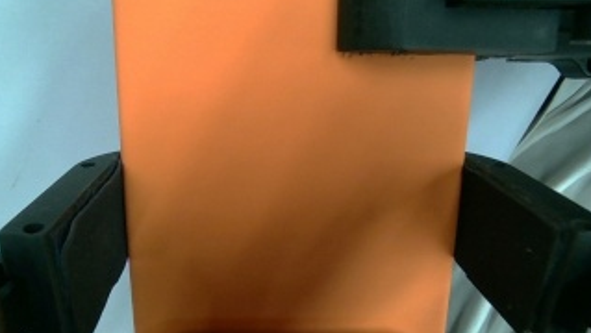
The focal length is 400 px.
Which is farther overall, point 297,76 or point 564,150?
point 564,150

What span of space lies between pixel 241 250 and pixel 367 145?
0.03 m

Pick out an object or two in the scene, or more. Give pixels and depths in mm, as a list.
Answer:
- orange phone case (288, 156): 81 mm

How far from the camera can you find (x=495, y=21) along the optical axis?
0.08 meters

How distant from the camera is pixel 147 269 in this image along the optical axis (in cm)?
8.3

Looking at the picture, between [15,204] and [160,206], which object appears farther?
[15,204]

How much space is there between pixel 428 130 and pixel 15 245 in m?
0.08

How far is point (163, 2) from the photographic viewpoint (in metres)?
0.07

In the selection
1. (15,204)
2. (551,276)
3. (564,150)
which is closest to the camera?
(551,276)

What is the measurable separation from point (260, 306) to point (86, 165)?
0.157ft

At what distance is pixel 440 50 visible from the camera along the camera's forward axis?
7.9cm

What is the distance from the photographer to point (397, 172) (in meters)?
0.08

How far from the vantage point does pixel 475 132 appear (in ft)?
0.70

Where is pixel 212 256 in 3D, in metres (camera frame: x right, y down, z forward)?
(-0.018, 0.019, 0.083)

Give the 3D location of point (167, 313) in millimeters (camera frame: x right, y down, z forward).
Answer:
(-28, 32, 84)

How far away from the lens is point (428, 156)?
0.08m

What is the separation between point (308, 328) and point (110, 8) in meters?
0.13

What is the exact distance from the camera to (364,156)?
0.08 meters
